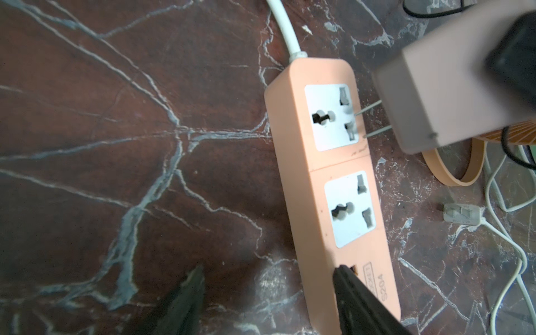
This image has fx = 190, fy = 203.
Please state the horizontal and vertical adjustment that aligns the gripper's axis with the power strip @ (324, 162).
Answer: The sideways and vertical offset from the gripper's axis to the power strip @ (324, 162) is 31 mm to the right and 44 mm up.
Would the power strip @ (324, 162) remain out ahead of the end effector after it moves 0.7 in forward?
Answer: yes
